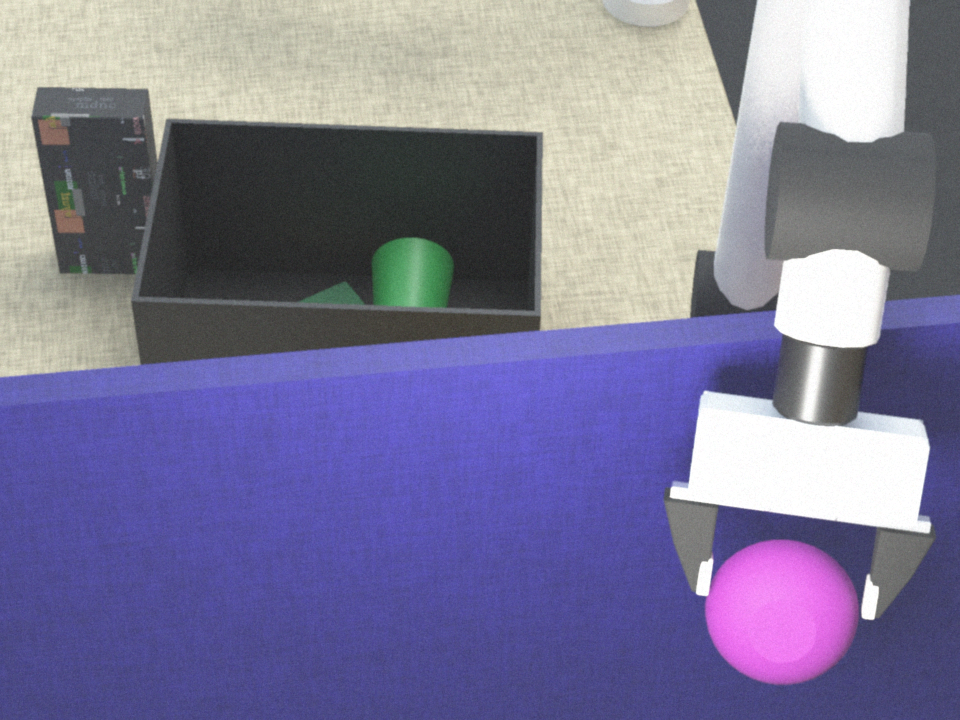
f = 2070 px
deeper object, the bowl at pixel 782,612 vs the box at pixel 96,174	box
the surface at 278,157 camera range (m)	1.67
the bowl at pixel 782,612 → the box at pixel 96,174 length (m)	0.81
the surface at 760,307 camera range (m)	1.51
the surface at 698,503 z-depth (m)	1.08
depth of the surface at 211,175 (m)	1.68
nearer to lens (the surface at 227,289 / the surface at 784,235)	surface at 784,235
